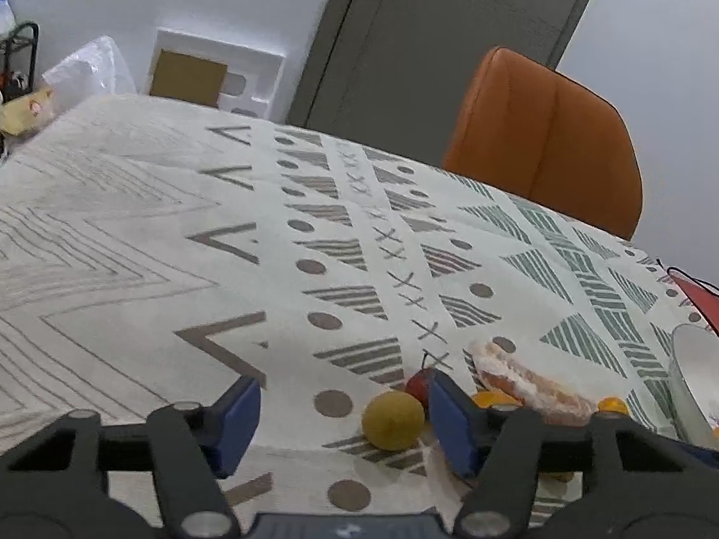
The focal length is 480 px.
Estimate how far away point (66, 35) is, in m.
1.261
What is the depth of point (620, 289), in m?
0.423
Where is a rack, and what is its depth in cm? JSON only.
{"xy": [33, 37], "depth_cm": 120.4}
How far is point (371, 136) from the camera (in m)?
1.638
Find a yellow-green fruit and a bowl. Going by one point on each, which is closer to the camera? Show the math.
Yellow-green fruit: pixel (392, 420), depth ≈ 18.4 cm
Bowl: pixel (703, 365), depth ≈ 33.3 cm
Comparison: 18.4 < 33.3
Closer: yellow-green fruit
